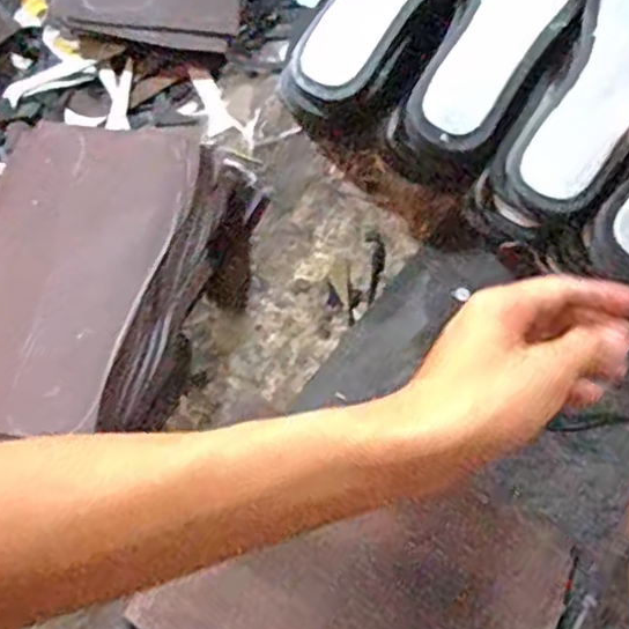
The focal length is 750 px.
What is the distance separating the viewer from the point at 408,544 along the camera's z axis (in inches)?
21.91

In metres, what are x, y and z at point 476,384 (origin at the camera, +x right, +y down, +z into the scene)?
(0.072, 0.030, 0.336)

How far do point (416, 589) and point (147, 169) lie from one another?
0.374 m

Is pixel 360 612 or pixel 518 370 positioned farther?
pixel 360 612

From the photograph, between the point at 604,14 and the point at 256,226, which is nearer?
the point at 604,14

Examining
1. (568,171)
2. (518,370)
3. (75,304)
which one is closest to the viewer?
(518,370)

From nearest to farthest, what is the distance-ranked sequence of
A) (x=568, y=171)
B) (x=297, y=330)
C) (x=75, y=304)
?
1. (x=568, y=171)
2. (x=75, y=304)
3. (x=297, y=330)

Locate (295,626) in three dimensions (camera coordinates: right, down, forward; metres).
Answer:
(-0.013, 0.209, 0.544)

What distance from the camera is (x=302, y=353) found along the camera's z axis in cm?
61.2

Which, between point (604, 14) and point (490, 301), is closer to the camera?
point (490, 301)

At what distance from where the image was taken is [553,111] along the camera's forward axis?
1.692ft

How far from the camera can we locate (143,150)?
1.990 ft

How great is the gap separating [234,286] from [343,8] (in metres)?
0.241

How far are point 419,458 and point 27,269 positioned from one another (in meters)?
0.382

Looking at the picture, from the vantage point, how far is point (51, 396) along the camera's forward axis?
0.534 metres

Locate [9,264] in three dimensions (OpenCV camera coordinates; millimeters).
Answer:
(-239, -41, 587)

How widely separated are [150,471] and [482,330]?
0.159 metres

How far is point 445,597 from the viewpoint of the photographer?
0.549 metres

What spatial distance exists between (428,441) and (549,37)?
34.5 cm

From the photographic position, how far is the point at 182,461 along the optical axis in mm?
318

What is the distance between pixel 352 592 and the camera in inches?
21.69

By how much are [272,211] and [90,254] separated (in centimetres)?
15.8

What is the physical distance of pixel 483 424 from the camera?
324 mm
